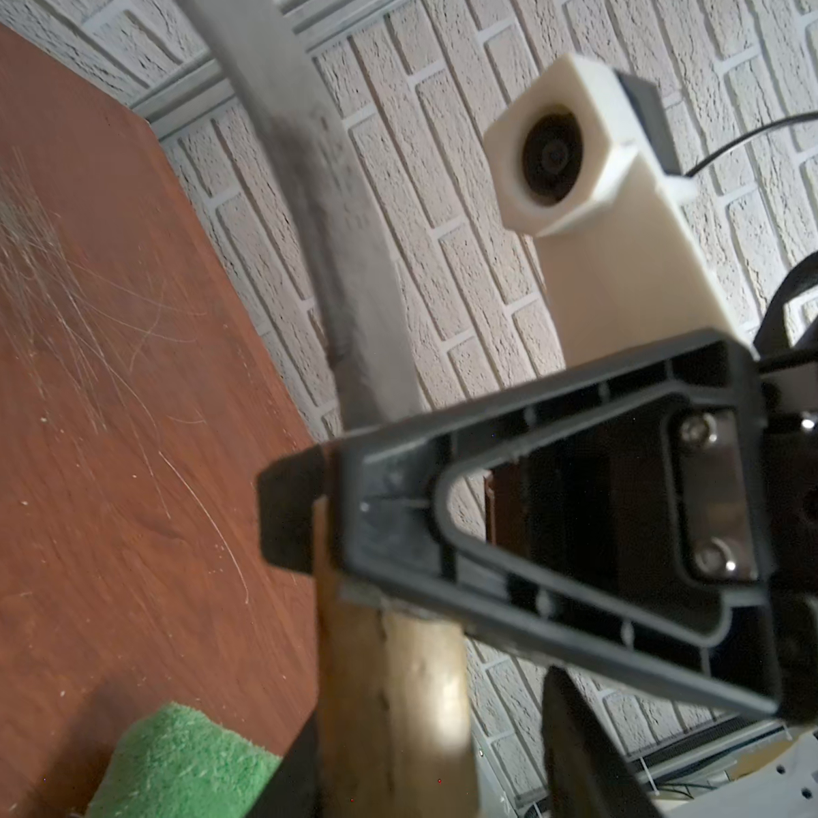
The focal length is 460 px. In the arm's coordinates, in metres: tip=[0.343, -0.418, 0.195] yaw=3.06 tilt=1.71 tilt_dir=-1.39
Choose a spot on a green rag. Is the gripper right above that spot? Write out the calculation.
Green rag: at (186, 768)
Going straight down, the gripper lands at: (456, 682)
Error right in the image: about 0.032 m, after correcting for the viewing angle (in raw pixels, the point is left of the landing spot)
Error up in the image: about 0.072 m, after correcting for the viewing angle (in raw pixels, the point is below the landing spot)
Image right, in the arm's axes = (cos(yaw), sin(yaw)) = (cos(3.06), sin(3.06)) = (-0.997, 0.082)
Image up, in the arm's axes = (-sin(yaw), cos(yaw)) = (-0.082, -0.997)
Move = error right * image right + error up * image up = 0.032 * (-0.997, 0.082) + 0.072 * (-0.082, -0.997) = (-0.038, -0.069) m
Target = tip + move = (0.343, -0.418) + (-0.038, -0.069) = (0.305, -0.487) m
Length of the move = sqrt((-0.038)^2 + (-0.069)^2) = 0.079 m
Lined up (within 0.02 m)? 0.079 >= 0.02, so no
